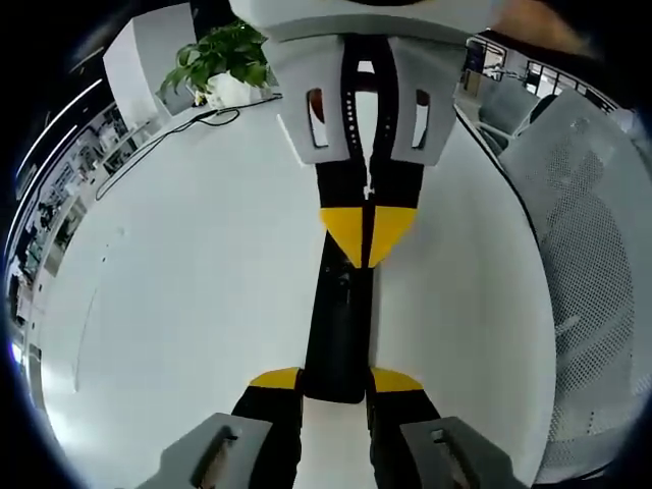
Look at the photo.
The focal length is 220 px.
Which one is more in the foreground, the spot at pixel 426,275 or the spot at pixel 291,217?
the spot at pixel 426,275

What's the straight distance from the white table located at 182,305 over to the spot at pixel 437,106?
23.1 centimeters

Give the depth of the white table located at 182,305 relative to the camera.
15.6 centimeters

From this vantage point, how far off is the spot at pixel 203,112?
51.2 centimeters

